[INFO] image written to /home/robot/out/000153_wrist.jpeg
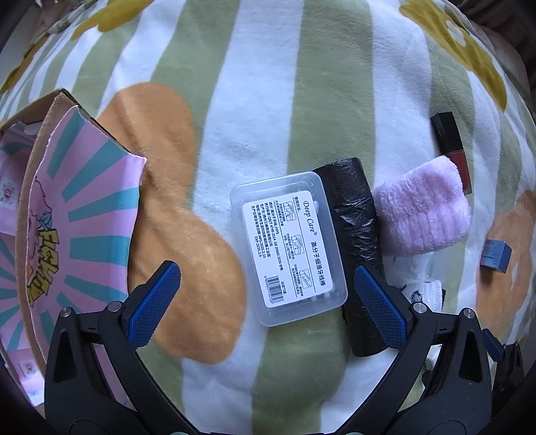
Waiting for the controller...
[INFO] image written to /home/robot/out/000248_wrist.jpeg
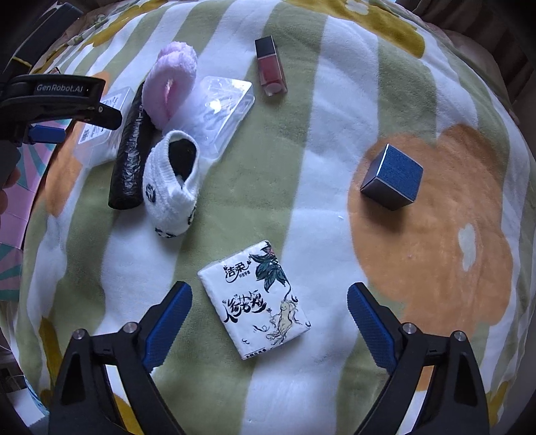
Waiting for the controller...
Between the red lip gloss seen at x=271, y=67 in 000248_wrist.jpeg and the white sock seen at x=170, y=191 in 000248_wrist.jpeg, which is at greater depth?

The red lip gloss.

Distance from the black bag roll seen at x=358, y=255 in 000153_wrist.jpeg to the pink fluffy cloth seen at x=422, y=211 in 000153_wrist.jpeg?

5.2 centimetres.

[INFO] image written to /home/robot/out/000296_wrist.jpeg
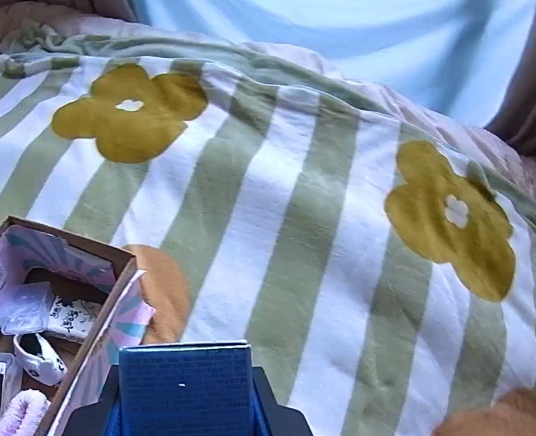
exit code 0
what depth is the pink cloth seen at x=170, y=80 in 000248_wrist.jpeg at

11.4 centimetres.

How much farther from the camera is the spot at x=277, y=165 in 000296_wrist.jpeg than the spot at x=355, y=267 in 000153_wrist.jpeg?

40.6 centimetres.

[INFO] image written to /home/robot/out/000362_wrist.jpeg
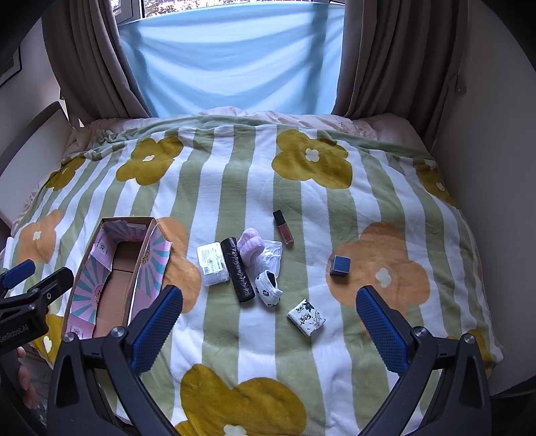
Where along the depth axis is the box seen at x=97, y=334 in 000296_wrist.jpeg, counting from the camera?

28.2 centimetres.

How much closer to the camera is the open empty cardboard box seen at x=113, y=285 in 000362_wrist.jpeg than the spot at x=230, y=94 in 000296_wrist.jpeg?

23.4 centimetres.

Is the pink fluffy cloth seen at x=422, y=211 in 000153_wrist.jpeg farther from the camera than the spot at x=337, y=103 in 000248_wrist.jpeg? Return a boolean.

False

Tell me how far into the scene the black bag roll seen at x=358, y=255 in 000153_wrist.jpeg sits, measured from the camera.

12.7 centimetres.

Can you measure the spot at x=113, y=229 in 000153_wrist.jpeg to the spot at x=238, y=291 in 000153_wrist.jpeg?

10.2 centimetres.

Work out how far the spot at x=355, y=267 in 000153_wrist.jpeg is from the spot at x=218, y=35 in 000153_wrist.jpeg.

23.9 centimetres.

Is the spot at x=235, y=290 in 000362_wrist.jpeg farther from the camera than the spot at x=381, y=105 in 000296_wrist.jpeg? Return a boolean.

False

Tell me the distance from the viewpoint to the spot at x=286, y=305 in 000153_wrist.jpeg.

11.3 centimetres.

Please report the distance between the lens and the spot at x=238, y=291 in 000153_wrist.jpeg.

13.5 centimetres.

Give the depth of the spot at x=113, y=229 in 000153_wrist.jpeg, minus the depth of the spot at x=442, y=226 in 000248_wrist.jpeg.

-2.0 centimetres.

